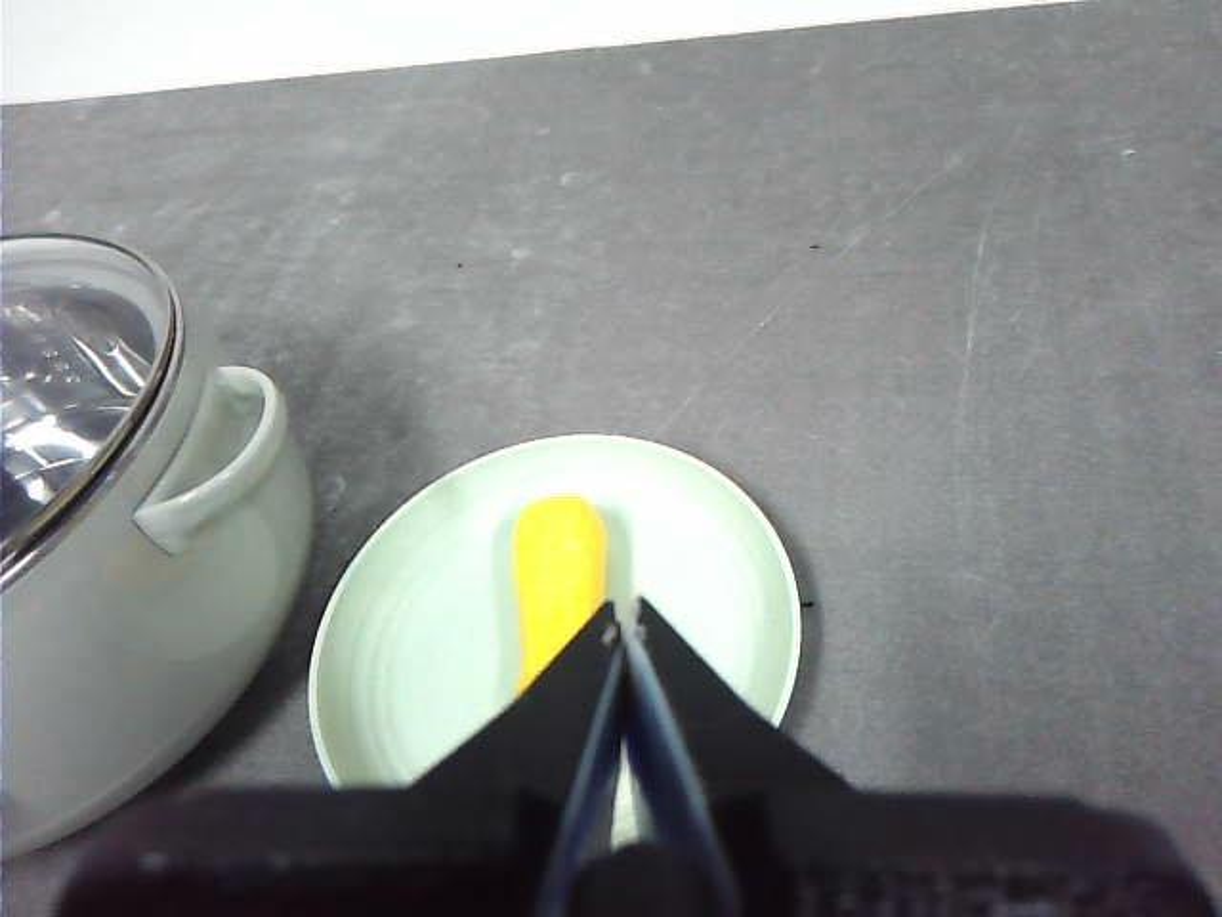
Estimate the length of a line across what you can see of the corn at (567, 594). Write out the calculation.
Real size ≈ 3.7 cm
Edges: (514, 594), (606, 594)
Size in pixels = 606 − 514 = 92 px
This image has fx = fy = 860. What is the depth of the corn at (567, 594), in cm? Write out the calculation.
Distance from the camera = focal length × real size ÷ size in pixels = 860 × 3.7 ÷ 92 = 34.6 cm
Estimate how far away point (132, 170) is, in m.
0.713
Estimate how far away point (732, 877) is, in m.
0.067
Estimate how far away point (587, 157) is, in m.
0.617
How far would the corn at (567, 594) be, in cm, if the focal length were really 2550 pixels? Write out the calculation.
Distance from the camera = focal length × real size ÷ size in pixels = 2550 × 3.7 ÷ 92 = 102.6 cm
